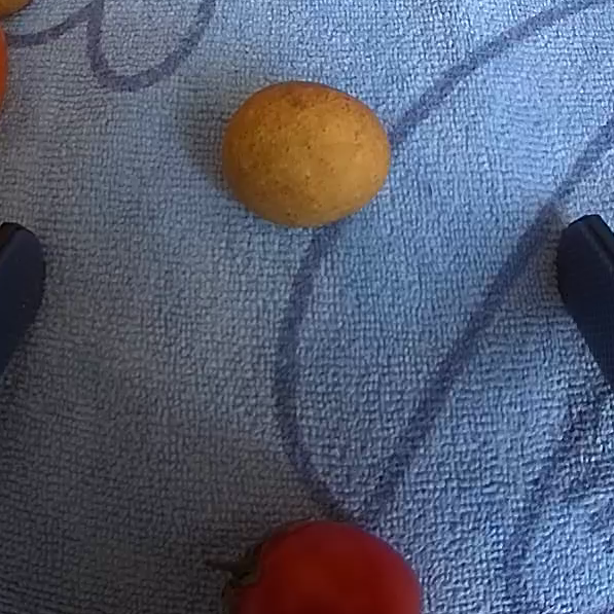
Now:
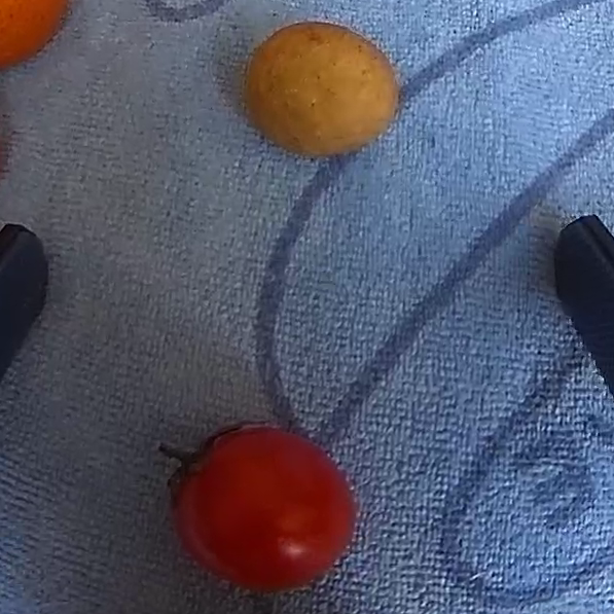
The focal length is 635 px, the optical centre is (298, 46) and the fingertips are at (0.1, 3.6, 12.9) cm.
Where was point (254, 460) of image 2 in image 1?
[305, 557]
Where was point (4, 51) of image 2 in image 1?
out of view
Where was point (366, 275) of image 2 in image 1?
[384, 342]
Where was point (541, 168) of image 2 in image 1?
[542, 200]
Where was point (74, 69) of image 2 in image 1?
[26, 157]
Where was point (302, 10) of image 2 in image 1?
[266, 63]
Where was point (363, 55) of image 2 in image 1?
[352, 114]
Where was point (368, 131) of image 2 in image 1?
[367, 194]
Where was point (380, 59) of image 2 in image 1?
[366, 113]
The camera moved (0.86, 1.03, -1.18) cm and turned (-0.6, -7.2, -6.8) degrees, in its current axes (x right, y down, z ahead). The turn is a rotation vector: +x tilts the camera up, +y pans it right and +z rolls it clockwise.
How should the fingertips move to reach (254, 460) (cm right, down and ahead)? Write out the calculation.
In image 1: (305, 557)
Lens distortion: too large to triangulate
Estimated depth ≈ 8.0 cm
Right of the camera ≈ -0.7 cm
Down from the camera ≈ 6.2 cm
Offset = (right, down, depth) − fingertips = (-0.7, 6.2, 8.0) − (0.1, 3.6, 12.9) = (-0.8, 2.6, -4.9) cm
Would closing now pinch that exact spot? no
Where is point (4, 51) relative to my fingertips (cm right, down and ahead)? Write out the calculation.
In image 1: out of view, so can't triangulate
Estimated depth ≈ 12.7 cm
Right of the camera ≈ -6.4 cm
Down from the camera ≈ 0.1 cm
Offset = (right, down, depth) − fingertips = (-6.4, 0.1, 12.7) − (0.1, 3.6, 12.9) = (-6.5, -3.5, -0.2) cm
Would closing now pinch that exact spot? no
